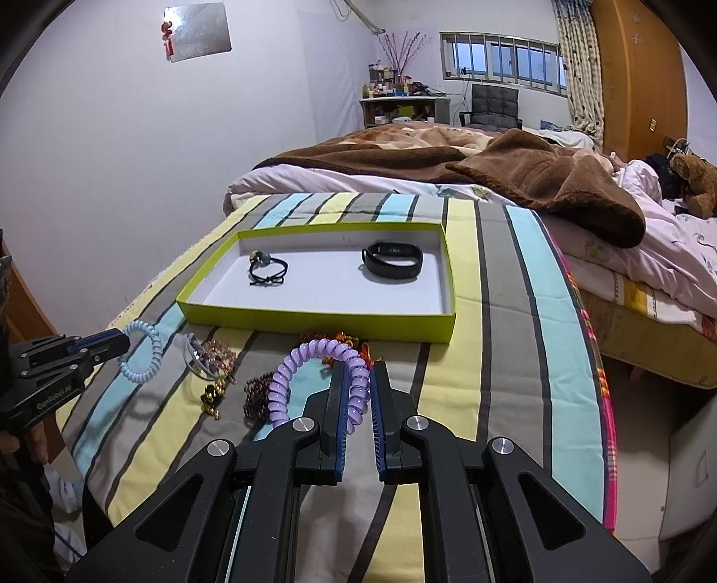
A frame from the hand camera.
- Looking at this photo, what's the depth of the bed near 501,314 (inches)? Format: JSON
- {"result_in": 9.1}
- Which is at less depth: the purple coil near 309,372 or the brown blanket near 515,175? Format: JSON
- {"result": "purple coil"}
- For this image, determine the depth of the surface at 437,150. Use inches. Format: JSON
- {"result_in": 28.5}
- Determine whether the surface at 528,229 is located at a distance greater than 6 in from the camera. Format: JSON
- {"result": true}
- Say which is more distant from the camera: the surface at 564,243 or the surface at 274,83. Format: JSON
- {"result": "surface at 274,83"}
- How long would a straight line from the purple coil near 309,372 to the bed near 501,314 be (inches)? Format: JSON
- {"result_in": 7.0}
- For this image, determine the depth of the surface at 494,117. Use inches. Format: JSON
- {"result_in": 69.2}
